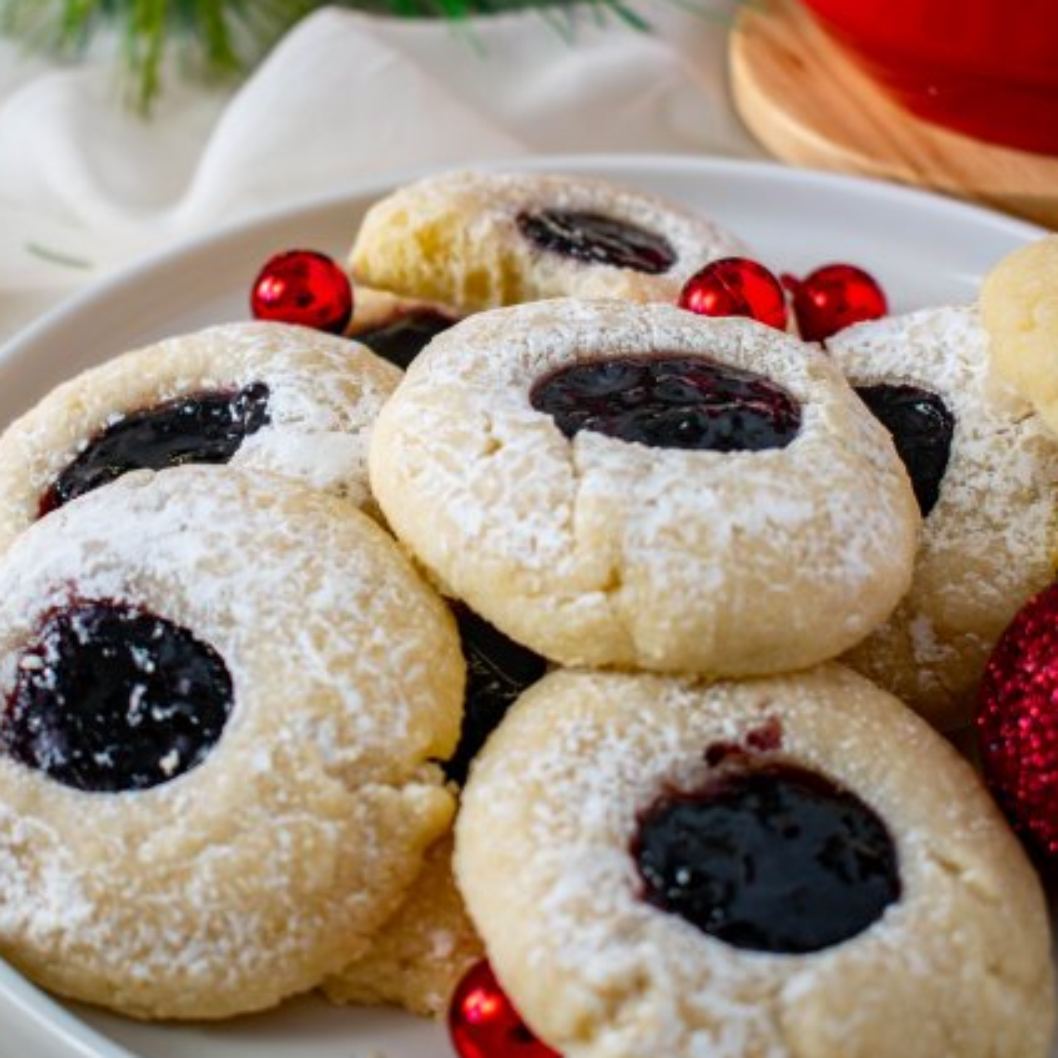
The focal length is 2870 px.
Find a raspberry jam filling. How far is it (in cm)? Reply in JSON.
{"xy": [669, 402], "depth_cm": 29.7}
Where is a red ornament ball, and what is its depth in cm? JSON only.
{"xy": [497, 1036], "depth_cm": 27.3}
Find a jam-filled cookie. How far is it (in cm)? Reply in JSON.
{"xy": [183, 742], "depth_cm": 28.4}
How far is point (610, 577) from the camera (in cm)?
28.1
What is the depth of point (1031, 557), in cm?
30.6
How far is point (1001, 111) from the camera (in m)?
0.398
